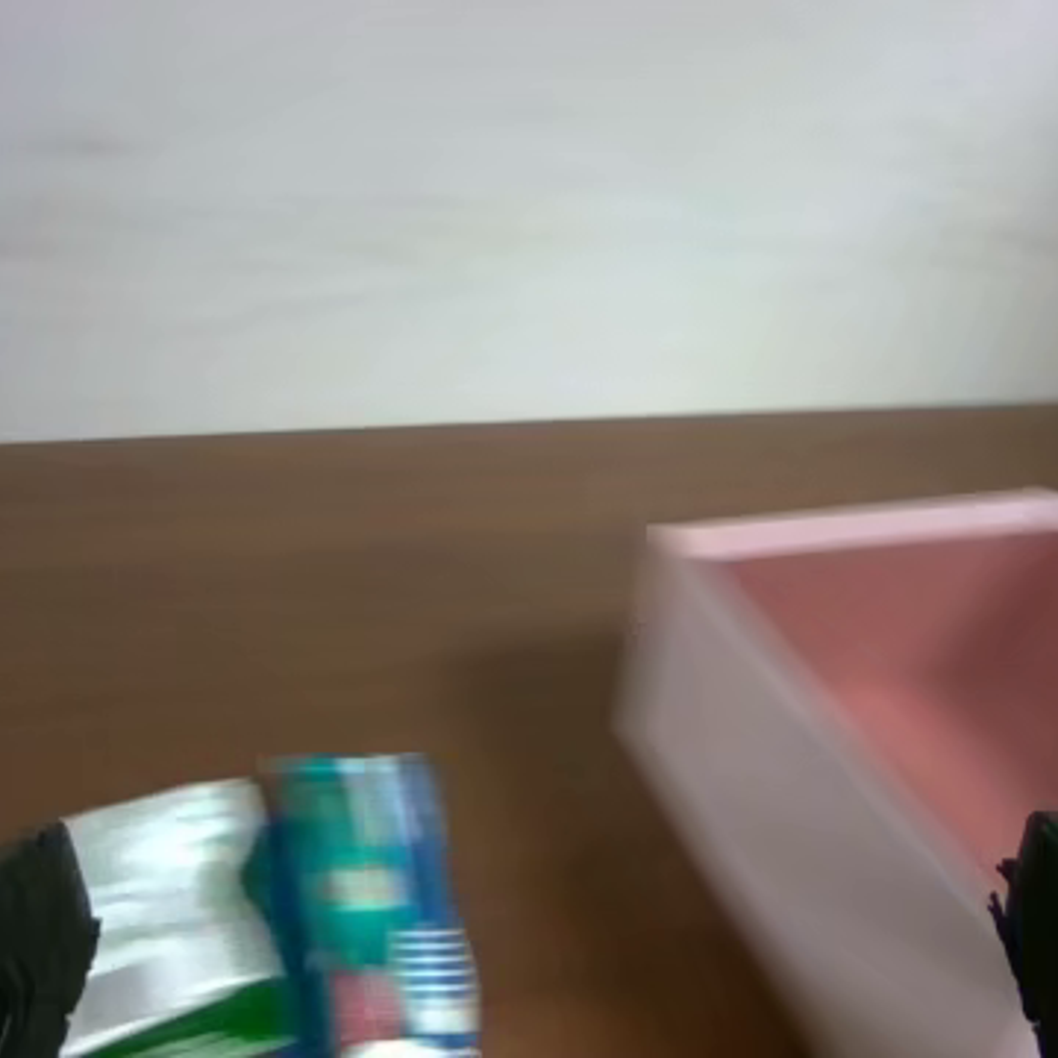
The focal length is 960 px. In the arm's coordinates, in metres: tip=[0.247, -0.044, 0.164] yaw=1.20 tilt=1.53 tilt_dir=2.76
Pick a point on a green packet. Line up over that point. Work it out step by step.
Green packet: pixel (183, 994)
Going straight down, the gripper lands: below the picture
Offset right in the picture ~ -0.077 m
Offset up in the picture ~ 0.082 m
Picture right, in the arm's axes = (cos(yaw), sin(yaw)) = (cos(1.20), sin(1.20)) = (0.362, 0.932)
Picture up, in the arm's axes = (-sin(yaw), cos(yaw)) = (-0.932, 0.362)
Move = offset right * picture right + offset up * picture up = -0.077 * (0.362, 0.932) + 0.082 * (-0.932, 0.362) = (-0.104, -0.042) m
New position = tip + move = (0.247, -0.044) + (-0.104, -0.042) = (0.143, -0.086) m
Distance to move = sqrt((-0.104)**2 + (-0.042)**2) = 0.112 m
Already lined up (within 0.02 m)? 0.112 >= 0.02, so no
